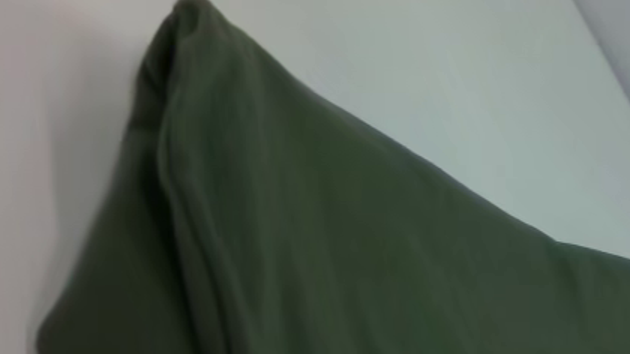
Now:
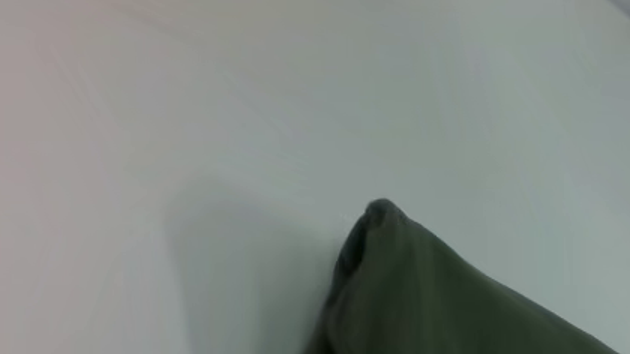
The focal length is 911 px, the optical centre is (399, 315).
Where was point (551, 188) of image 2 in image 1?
[397, 5]
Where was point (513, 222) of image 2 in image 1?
[352, 24]
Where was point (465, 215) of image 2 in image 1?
[299, 2]
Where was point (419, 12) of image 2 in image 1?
out of view
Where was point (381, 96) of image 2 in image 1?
out of view
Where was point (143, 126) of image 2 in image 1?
out of view
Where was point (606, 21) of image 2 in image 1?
out of view
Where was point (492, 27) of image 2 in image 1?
out of view
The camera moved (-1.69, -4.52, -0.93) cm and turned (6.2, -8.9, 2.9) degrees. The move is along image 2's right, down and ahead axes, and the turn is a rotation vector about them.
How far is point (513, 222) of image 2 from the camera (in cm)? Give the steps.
Match in image 1: (352, 24)
Lens distortion: small
Without the rotation = (352, 24) rotated by (-6.2, 8.9, -2.9) degrees = (481, 128)
Shift in y = 128 − 222 = -94 px
Pixels from centre = 128 − 315 = -187 px
Depth = (focal length × move down − pixels from centre × move ahead) ÷ shift = (911 × (-4.52) − (-187) × (-0.93)) ÷ (-94) = (-4117.72 − 173.91) ÷ (-94) = -4291.63 ÷ (-94) = 45.7 cm
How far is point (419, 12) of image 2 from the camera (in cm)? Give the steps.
Match in image 1: out of view, so can't triangulate
Depth ≈ 58.3 cm
